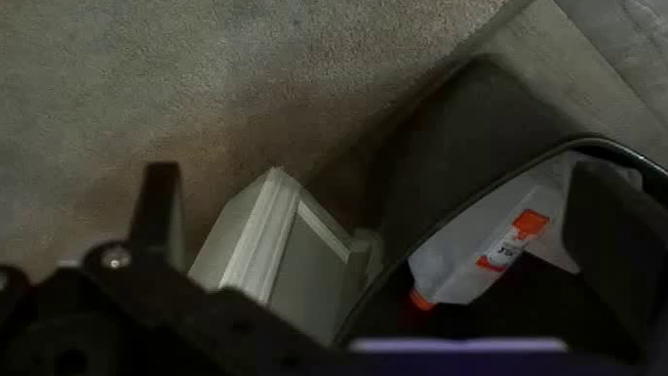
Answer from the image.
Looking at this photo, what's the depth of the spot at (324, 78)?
Roughly 1189mm
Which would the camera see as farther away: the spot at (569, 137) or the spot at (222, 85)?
The spot at (222, 85)
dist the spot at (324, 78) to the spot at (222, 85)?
Roughly 174mm
